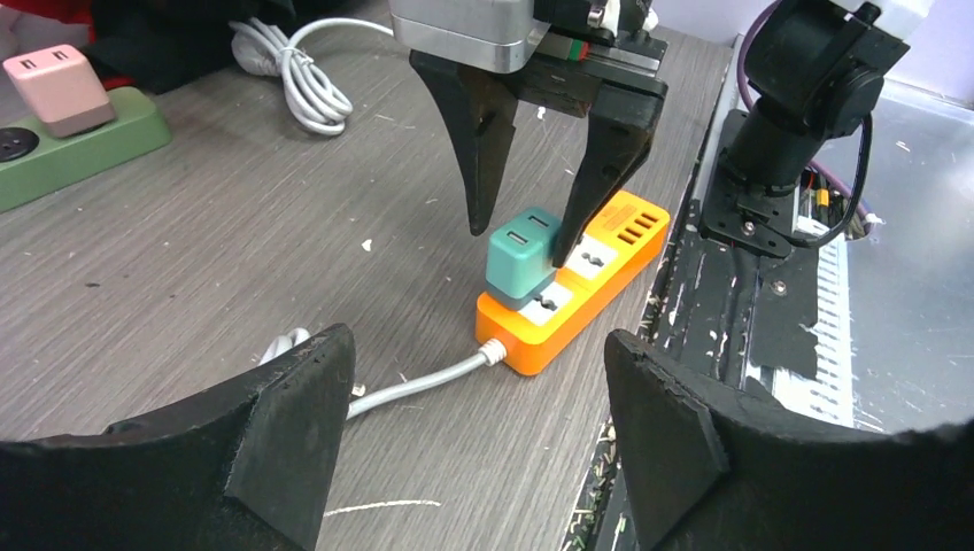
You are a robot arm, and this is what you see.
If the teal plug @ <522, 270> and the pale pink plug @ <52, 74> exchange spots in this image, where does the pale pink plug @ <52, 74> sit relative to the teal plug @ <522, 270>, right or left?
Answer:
Right.
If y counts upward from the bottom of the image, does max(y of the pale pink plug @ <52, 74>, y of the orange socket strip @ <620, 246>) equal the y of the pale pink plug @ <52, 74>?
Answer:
Yes.
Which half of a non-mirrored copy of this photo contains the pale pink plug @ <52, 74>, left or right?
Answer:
Left.
